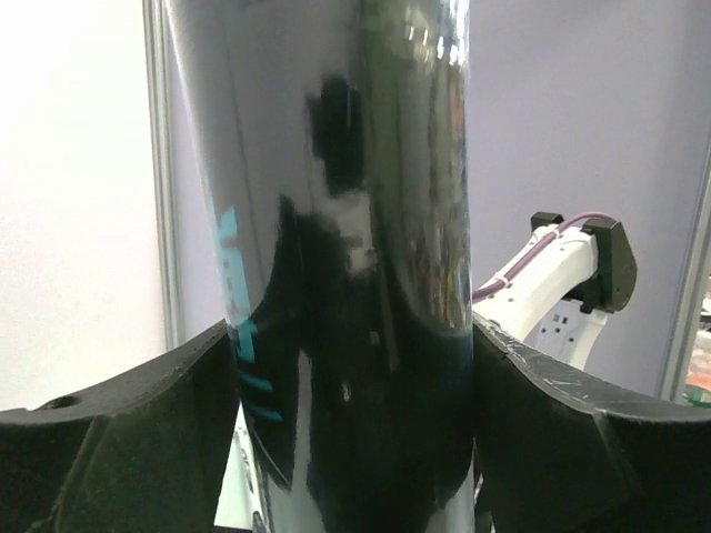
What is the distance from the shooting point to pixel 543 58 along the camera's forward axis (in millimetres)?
699

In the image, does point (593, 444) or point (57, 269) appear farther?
point (57, 269)

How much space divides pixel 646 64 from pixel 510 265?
0.490 m

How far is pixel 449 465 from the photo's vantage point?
113mm

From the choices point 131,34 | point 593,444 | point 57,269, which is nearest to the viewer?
point 593,444

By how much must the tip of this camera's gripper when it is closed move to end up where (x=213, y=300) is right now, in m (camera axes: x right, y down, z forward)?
(-0.329, 0.052, 0.836)

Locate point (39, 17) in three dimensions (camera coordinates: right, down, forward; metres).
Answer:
(-0.494, -0.390, 0.665)

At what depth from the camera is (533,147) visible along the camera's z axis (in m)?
0.732

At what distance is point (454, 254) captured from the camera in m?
0.105

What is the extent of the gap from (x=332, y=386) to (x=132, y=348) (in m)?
0.954

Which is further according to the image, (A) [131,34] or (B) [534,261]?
(A) [131,34]

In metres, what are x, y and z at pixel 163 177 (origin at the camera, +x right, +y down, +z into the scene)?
(-0.420, -0.199, 0.926)

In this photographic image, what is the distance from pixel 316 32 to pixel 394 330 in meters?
0.062

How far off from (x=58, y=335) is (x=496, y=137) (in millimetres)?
834

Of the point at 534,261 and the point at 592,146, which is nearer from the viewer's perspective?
the point at 534,261

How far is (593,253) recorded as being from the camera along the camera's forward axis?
45.3 cm

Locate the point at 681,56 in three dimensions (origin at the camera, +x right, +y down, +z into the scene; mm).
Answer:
(488, -324, 652)

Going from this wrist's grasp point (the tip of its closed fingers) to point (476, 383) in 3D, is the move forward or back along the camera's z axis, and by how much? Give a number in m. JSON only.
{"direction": "back", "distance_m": 0.023}

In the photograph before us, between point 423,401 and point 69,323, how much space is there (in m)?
0.852

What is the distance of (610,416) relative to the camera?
0.061 m

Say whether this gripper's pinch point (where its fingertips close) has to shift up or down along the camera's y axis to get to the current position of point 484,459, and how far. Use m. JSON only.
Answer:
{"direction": "down", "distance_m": 0.035}

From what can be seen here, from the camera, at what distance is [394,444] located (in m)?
0.104

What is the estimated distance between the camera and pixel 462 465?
11.8 cm

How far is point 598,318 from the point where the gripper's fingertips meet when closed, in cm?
43.8

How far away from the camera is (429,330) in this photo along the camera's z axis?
0.333ft

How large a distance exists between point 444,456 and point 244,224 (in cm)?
7.6

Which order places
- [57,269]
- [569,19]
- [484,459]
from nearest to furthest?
[484,459]
[569,19]
[57,269]
